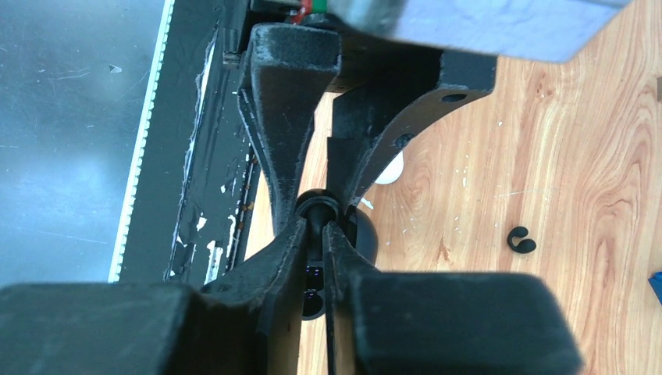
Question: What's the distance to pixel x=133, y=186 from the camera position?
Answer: 36.6 cm.

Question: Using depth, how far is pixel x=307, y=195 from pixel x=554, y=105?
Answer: Best guess: 31.4 cm.

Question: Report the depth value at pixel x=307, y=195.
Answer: Maybe 15.5 cm.

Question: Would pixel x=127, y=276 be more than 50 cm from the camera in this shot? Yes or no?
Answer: no

